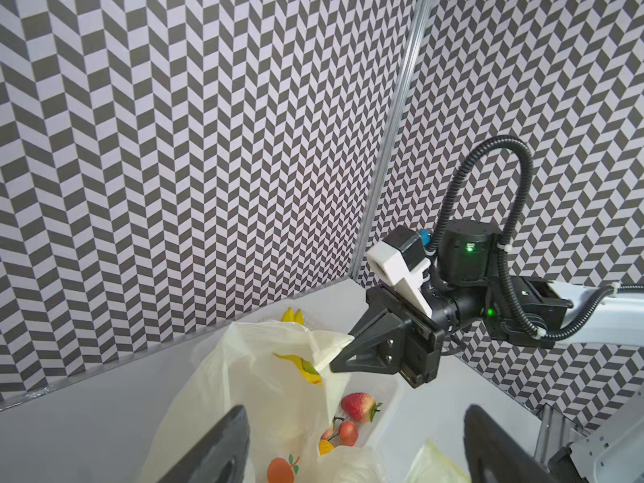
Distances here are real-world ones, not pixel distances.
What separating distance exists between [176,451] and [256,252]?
52.4cm

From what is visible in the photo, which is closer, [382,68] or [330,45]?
[330,45]

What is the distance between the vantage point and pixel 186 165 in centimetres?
54.9

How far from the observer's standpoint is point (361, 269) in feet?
3.39

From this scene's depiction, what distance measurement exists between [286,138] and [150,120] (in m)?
0.27

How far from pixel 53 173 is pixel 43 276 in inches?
6.27

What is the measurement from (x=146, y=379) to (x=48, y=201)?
333 mm

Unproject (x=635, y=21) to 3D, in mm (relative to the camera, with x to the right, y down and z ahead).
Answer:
(587, -391, 478)

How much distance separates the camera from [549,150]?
586 mm

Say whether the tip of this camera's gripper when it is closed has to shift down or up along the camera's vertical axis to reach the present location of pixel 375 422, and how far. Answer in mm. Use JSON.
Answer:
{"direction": "down", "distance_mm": 256}

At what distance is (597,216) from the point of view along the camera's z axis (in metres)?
0.54

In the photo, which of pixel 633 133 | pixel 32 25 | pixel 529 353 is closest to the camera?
pixel 32 25

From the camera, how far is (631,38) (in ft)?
1.58

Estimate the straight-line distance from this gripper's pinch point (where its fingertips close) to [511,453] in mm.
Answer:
49

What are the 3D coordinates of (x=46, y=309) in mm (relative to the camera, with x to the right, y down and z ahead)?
(-458, 110, 502)

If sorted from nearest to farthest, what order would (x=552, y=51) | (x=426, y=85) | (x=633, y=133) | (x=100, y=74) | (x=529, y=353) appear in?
(x=100, y=74), (x=633, y=133), (x=552, y=51), (x=529, y=353), (x=426, y=85)

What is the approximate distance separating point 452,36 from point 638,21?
35.7 centimetres

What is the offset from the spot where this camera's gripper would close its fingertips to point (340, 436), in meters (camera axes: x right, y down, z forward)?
(0.025, 0.277, 0.381)

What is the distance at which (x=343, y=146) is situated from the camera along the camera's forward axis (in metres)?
0.78

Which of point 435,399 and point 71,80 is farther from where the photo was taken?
point 435,399

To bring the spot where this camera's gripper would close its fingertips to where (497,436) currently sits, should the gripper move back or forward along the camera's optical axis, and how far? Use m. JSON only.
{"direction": "back", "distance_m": 0.022}

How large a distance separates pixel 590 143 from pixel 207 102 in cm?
77.2

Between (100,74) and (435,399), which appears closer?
(100,74)

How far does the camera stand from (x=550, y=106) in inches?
22.73

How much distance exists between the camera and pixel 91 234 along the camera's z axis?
0.50 metres

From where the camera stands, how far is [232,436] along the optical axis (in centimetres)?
7.7

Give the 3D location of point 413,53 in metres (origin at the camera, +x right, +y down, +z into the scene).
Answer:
(0.265, -0.491, 0.776)
